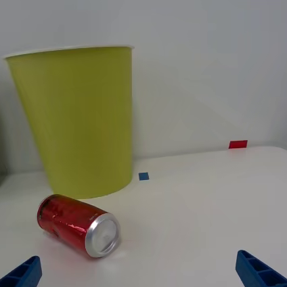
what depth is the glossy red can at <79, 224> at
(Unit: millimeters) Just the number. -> 294
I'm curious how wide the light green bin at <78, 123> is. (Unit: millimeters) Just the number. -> 166
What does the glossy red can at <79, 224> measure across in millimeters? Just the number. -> 54
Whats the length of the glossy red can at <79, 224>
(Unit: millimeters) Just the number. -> 112
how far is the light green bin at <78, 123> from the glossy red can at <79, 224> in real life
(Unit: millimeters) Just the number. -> 167
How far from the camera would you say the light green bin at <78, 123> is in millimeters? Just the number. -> 391
